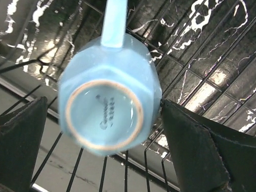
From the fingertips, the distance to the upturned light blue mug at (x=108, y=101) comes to 0.04 m.
